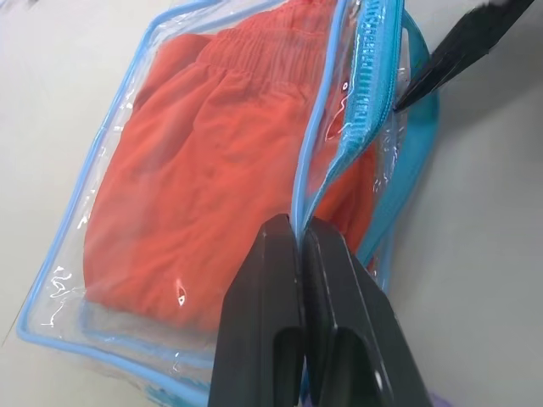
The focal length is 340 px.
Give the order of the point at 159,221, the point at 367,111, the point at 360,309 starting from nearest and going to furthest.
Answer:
1. the point at 360,309
2. the point at 367,111
3. the point at 159,221

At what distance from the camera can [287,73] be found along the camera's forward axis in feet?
0.492

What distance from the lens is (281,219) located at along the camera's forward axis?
84 millimetres

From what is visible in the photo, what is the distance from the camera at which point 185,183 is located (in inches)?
6.29

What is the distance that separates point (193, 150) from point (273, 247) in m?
0.106

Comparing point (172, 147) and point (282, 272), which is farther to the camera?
point (172, 147)

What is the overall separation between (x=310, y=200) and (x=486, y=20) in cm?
12.3

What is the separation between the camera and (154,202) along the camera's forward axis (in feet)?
0.536

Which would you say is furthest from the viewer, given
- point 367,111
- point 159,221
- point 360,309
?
point 159,221

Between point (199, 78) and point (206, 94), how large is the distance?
0.49 inches

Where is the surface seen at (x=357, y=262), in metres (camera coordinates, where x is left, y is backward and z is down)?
(-0.018, -0.070, 0.012)

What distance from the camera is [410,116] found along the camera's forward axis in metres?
0.155

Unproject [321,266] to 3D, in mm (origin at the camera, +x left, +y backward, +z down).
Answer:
(-10, -68, 13)

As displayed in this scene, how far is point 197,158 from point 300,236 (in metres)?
0.095

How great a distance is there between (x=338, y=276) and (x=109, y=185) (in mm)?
149

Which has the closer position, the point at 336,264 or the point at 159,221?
the point at 336,264

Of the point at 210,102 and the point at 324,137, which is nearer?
the point at 324,137

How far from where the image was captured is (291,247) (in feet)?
0.240

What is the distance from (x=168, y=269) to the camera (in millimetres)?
143

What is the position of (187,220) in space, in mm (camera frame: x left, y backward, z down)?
(38, -151, 7)

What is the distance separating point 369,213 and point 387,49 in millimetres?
54

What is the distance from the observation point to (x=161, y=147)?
6.80 inches

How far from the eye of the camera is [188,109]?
0.562 feet
